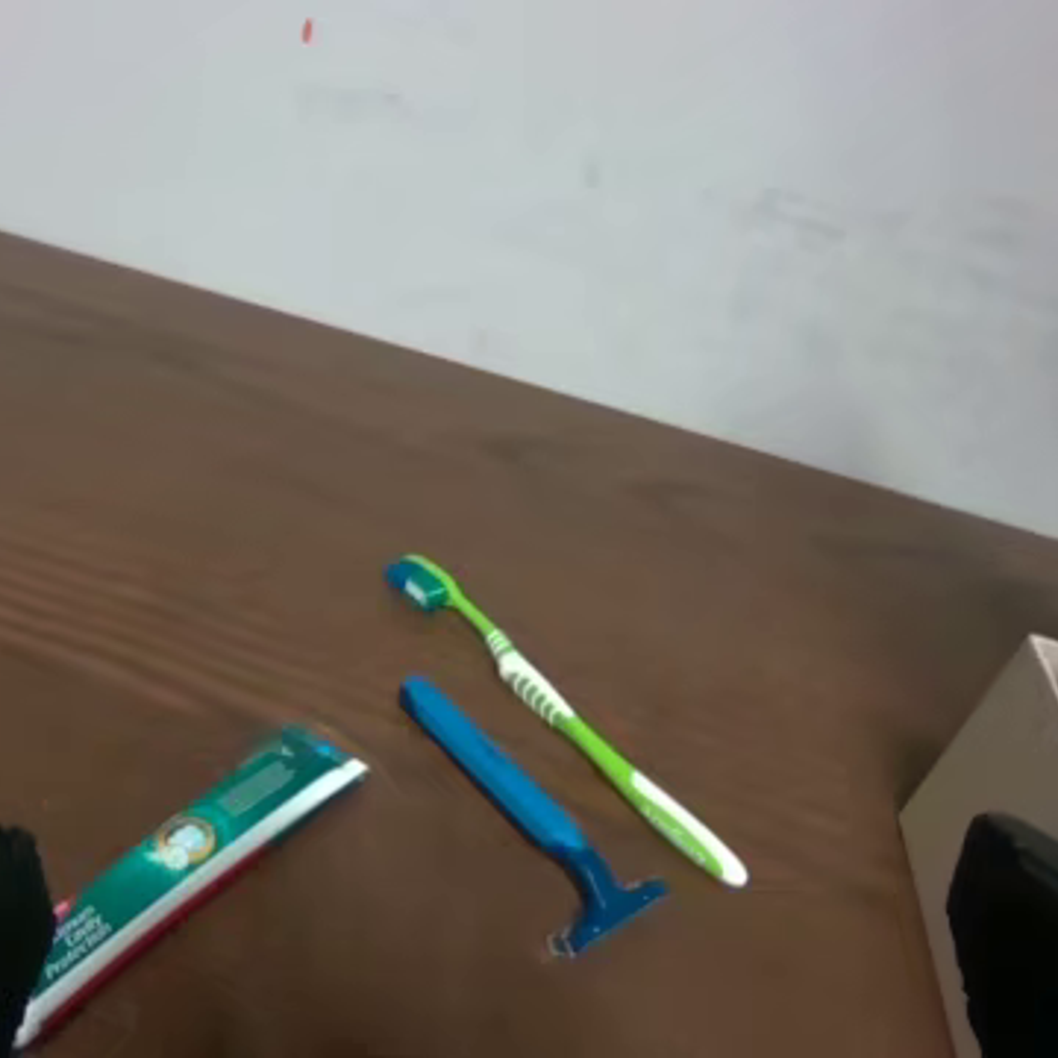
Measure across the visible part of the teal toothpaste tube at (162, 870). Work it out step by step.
Physical span ≈ 2.1 cm
Edges: (142, 844), (191, 906)
Span in pixels = √((191 − 142)² + (906 − 844)²) = 79 px
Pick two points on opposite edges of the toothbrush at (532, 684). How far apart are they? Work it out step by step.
Physical span ≈ 18.3 cm
Edges: (399, 561), (745, 880)
Span in pixels = √((745 − 399)² + (880 − 561)²) = 471 px
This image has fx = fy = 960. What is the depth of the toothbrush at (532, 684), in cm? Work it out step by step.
Depth = focal length × physical span ÷ span in pixels = 960 × 18.3 ÷ 471 = 37.3 cm
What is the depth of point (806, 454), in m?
0.616
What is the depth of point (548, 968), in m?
0.274
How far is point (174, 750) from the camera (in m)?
0.307
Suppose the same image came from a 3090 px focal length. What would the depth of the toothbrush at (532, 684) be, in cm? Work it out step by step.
Depth = focal length × physical span ÷ span in pixels = 3090 × 18.3 ÷ 471 = 120.1 cm
